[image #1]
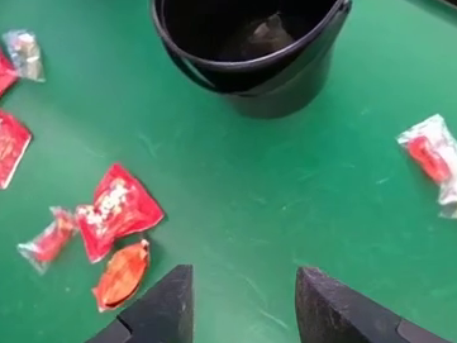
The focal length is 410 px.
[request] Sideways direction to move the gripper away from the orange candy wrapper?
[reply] Right
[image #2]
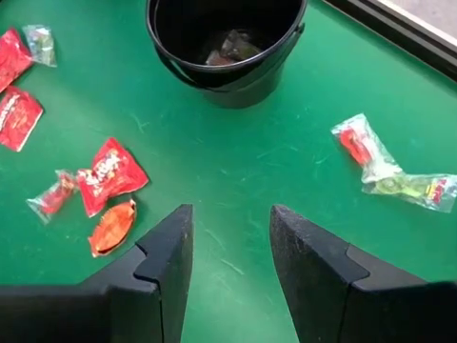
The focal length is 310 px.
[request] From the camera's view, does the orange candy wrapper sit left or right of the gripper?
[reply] Left
